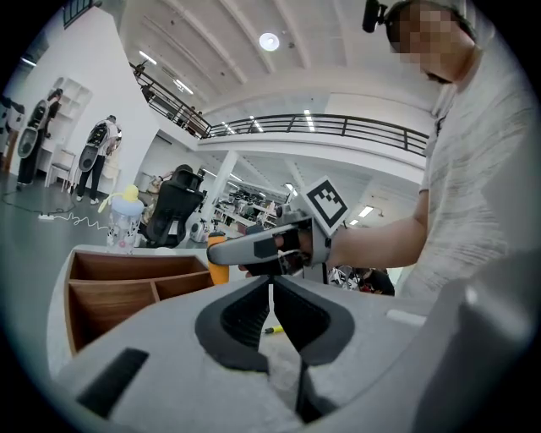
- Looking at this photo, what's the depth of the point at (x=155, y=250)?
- Somewhere near 39.2 cm.
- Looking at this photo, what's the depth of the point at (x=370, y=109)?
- Somewhere near 201.9 cm.
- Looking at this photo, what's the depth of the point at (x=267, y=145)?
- Somewhere near 274.1 cm.
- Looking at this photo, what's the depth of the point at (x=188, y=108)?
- Somewhere near 352.2 cm.
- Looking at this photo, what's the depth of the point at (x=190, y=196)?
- Somewhere near 114.9 cm.
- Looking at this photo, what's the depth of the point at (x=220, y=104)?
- Somewhere near 402.5 cm.
